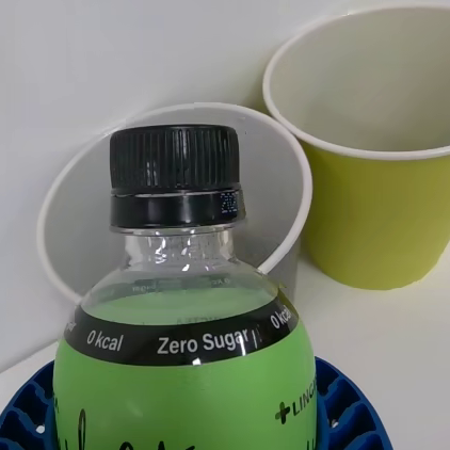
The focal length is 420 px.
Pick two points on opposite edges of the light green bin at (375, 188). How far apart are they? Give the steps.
Actual size ≈ 28.3 cm
Opposite edges: (356, 12), (356, 287)
Size in the image = 287 - 12 = 275 px
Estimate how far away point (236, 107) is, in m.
0.357
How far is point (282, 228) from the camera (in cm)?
37.7
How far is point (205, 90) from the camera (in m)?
0.397
